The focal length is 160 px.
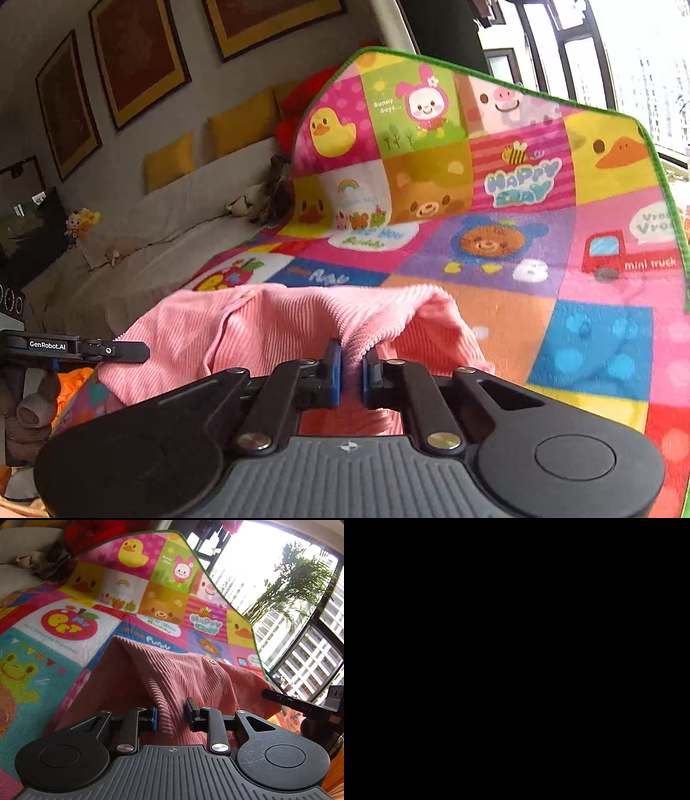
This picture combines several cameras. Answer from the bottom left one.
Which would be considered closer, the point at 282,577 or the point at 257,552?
the point at 282,577

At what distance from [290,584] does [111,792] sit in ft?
7.219

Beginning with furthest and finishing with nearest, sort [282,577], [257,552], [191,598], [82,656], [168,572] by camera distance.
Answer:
[257,552] > [282,577] > [191,598] > [168,572] > [82,656]

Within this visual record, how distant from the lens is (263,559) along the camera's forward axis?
182.6 centimetres

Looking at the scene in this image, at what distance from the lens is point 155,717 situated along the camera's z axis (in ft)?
0.330

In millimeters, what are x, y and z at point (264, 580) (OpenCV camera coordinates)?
(1210, -1072, 1650)

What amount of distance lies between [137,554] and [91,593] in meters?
0.255

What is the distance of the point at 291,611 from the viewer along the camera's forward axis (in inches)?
59.36

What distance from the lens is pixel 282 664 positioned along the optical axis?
1833 millimetres

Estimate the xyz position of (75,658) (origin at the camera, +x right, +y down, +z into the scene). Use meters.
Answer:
(-0.160, -0.006, 0.233)

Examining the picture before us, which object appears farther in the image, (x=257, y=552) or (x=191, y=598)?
(x=257, y=552)

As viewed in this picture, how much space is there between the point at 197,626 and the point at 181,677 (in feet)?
1.793

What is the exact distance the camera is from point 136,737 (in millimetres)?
68

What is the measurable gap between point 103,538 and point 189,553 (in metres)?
0.560

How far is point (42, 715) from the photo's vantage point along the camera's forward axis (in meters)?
0.137

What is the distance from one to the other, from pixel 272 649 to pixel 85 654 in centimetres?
236.9

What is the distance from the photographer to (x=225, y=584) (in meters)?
2.555

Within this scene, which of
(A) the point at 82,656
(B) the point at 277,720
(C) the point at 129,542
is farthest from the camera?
(C) the point at 129,542

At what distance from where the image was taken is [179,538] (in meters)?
0.536

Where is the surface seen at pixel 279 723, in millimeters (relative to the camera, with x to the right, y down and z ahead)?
(306, 172, 364)

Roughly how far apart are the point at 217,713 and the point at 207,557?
3.283m

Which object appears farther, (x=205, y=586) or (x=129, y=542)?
(x=205, y=586)

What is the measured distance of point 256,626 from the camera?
1.809 meters
